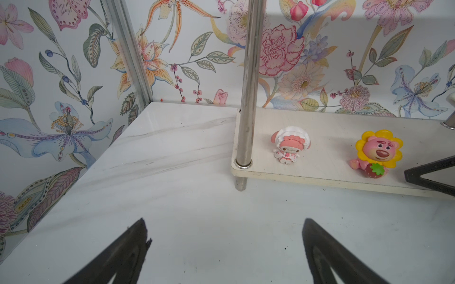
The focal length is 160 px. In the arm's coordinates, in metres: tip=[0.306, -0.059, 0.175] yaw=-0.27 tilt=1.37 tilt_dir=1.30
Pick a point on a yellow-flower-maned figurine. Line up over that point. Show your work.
Yellow-flower-maned figurine: pixel (379, 154)
Going straight down, the gripper lands: below the picture
Offset right in the picture ≈ 0.228 m
Offset up in the picture ≈ 0.126 m
Picture right, in the arm's axes = (cos(yaw), sin(yaw)) = (cos(-0.27), sin(-0.27)) = (0.964, -0.267)
Picture up, in the arm's axes = (-sin(yaw), cos(yaw)) = (0.267, 0.964)
Move = offset right × picture right + offset up × picture up = 0.228 × (0.964, -0.267) + 0.126 × (0.267, 0.964) = (0.253, 0.061) m
Target = tip + move = (0.306, -0.059) + (0.253, 0.061) = (0.559, 0.002) m
Length of the move = √(0.253² + 0.061²) = 0.260 m
Lined up already (within 0.02 m)? 0.260 ≥ 0.02, so no
